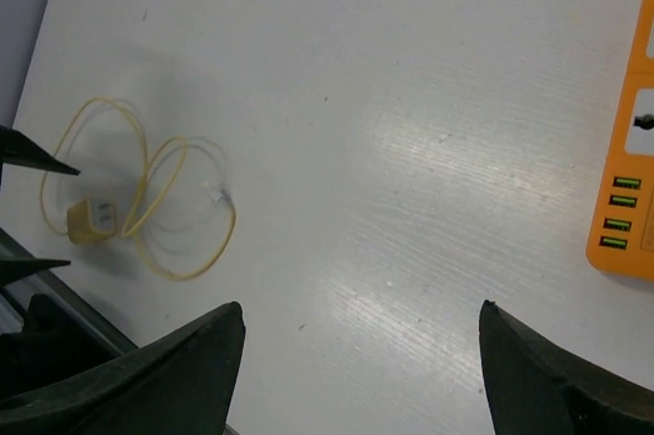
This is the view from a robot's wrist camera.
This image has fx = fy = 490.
To centre the yellow plug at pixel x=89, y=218 in the photo, should the yellow plug be slid left or right, as seen from the camera? Return JSON. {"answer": "right"}
Does the yellow plug fall inside the right half of the frame? Return JSON. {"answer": "no"}
